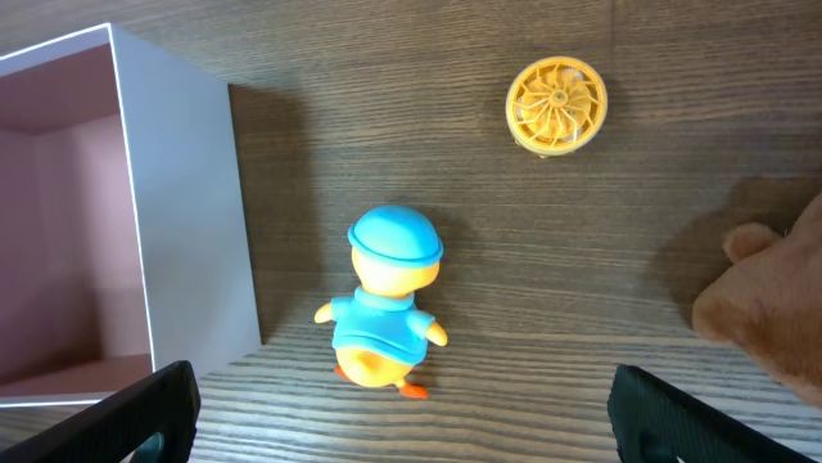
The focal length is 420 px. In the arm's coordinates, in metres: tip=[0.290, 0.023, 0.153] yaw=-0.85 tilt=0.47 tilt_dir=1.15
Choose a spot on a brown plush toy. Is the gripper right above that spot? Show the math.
Brown plush toy: at (758, 310)
Spot straight below the gripper: (464, 285)
Offset right in the image: about 0.130 m
Offset up in the image: about 0.001 m
Image right, in the arm's axes = (cos(yaw), sin(yaw)) = (cos(-0.85), sin(-0.85)) = (0.660, -0.751)
Image up, in the arm's axes = (-sin(yaw), cos(yaw)) = (0.751, 0.660)
Move = offset right * image right + offset up * image up = 0.130 * (0.660, -0.751) + 0.001 * (0.751, 0.660) = (0.087, -0.097) m
Target = tip + move = (0.290, 0.023) + (0.087, -0.097) = (0.377, -0.074) m
Length of the move = sqrt(0.087^2 + (-0.097)^2) = 0.130 m
Lined up (within 0.02 m)? 0.130 >= 0.02, so no
